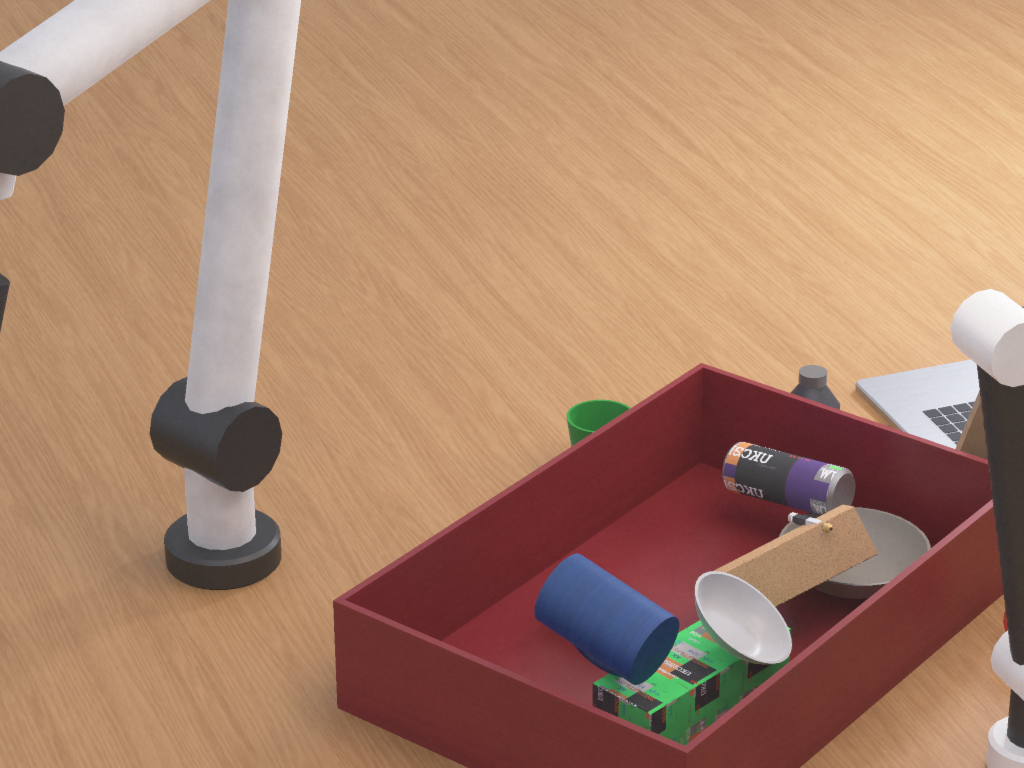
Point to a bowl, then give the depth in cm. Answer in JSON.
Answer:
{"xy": [741, 619], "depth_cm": 270.1}

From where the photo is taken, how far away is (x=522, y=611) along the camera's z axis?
2.872 metres

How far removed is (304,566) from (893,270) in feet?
3.192

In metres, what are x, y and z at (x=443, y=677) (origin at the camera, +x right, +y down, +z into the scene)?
(-0.062, 0.266, 2.617)

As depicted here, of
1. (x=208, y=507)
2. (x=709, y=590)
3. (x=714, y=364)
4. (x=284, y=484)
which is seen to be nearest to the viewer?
(x=709, y=590)

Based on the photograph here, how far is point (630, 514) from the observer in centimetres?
303.9

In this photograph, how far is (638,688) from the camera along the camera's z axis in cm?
262.6

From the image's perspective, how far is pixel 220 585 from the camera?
2909 mm

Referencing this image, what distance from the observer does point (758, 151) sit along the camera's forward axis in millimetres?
3894

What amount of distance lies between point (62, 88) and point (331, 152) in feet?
4.575

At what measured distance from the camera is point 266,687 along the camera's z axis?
2761mm

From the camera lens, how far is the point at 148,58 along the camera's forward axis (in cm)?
421.0

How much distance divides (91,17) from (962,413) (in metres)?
1.155

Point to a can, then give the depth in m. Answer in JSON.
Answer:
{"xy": [787, 479], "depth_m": 2.944}

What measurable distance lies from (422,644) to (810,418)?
1.947 ft

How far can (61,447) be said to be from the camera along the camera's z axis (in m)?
3.181

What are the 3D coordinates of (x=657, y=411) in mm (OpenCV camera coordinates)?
(153, 29, 3031)

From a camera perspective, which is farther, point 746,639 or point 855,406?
point 855,406

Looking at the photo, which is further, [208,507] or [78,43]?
[208,507]
